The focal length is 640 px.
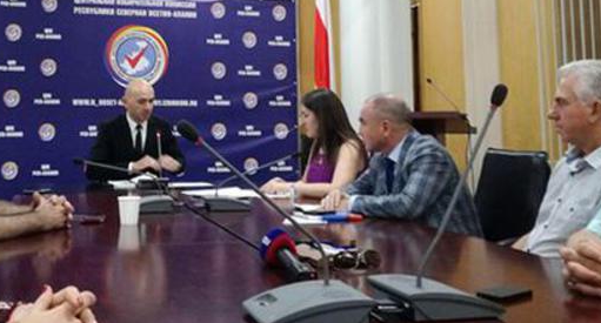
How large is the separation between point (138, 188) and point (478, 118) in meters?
2.26

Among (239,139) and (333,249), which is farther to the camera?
(239,139)

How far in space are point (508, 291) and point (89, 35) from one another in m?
4.77

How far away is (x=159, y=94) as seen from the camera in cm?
536

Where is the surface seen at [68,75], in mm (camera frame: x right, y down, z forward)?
(-1888, -699, 5118)

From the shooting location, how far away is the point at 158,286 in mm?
1206

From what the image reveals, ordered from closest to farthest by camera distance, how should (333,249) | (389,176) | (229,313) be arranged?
(229,313), (333,249), (389,176)

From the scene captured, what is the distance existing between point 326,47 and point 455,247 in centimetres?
401

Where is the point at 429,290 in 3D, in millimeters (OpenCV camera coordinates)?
(196, 196, 982)

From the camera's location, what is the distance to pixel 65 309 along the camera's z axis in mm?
920

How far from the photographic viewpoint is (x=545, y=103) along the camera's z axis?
3.62m

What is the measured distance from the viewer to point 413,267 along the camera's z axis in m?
1.38

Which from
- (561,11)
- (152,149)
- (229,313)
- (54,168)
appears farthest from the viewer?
(54,168)

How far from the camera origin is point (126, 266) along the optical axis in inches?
54.7

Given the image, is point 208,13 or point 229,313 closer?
point 229,313

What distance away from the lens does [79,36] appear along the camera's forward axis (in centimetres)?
518

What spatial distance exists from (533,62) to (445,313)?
315cm

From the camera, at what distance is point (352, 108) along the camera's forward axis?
4.98 meters

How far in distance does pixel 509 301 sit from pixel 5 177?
4.71m

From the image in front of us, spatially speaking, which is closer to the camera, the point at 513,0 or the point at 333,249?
the point at 333,249

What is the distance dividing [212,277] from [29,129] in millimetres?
4261

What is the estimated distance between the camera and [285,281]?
1.26 metres

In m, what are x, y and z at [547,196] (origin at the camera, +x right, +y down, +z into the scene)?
(0.84, 0.12, 2.20)
